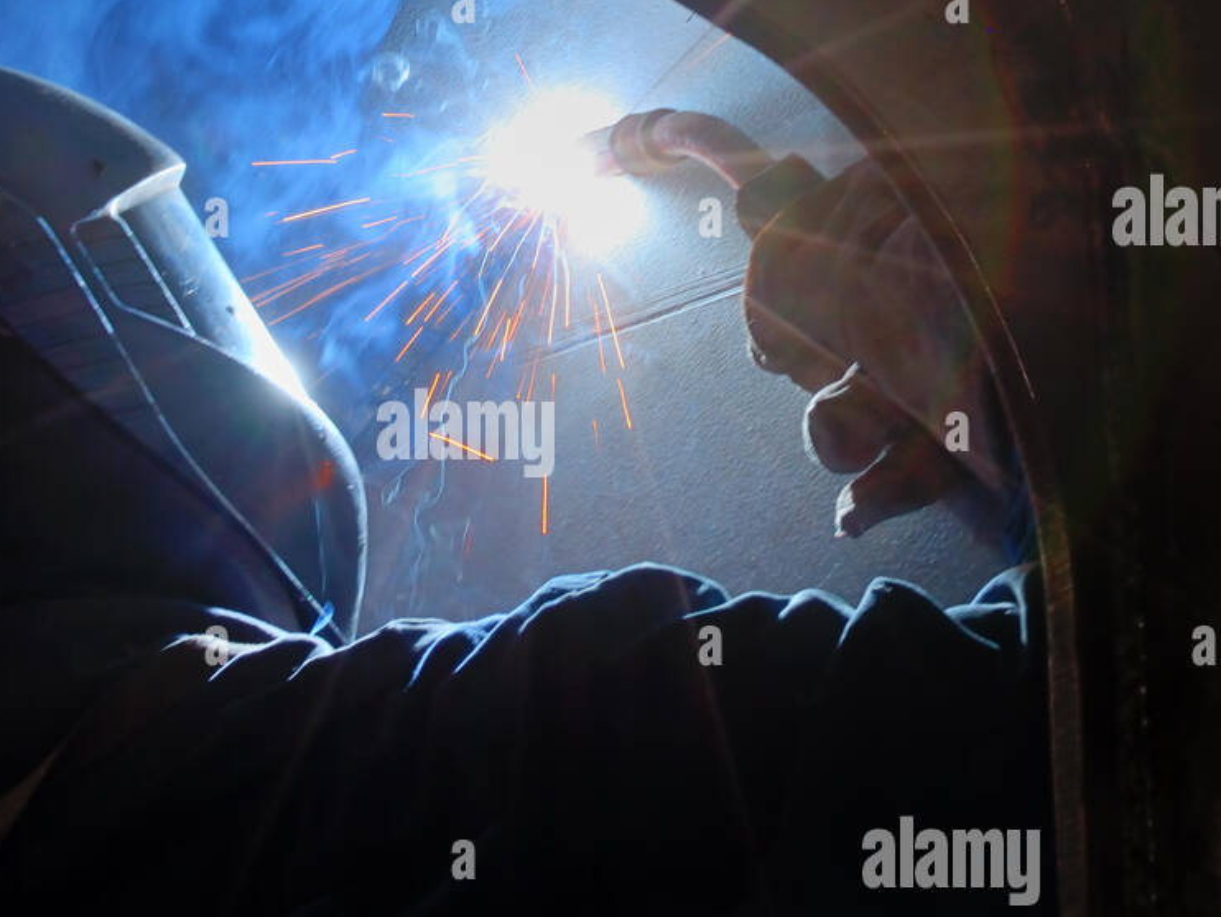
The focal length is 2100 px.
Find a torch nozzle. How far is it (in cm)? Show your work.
Position in the image: (673, 147)
Opposite edges: (580, 140), (767, 155)
Span in pixels = √((767 - 580)² + (155 - 140)²) = 188 px
Physical span ≈ 8.0 cm
Distance = focal length · physical span / span in pixels = 2100 · 8.0 / 188 = 89.4 cm
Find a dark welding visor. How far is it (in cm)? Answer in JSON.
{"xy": [124, 298], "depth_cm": 87.7}
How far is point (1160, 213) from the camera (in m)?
0.569
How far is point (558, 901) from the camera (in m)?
0.656
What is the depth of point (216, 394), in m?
0.865
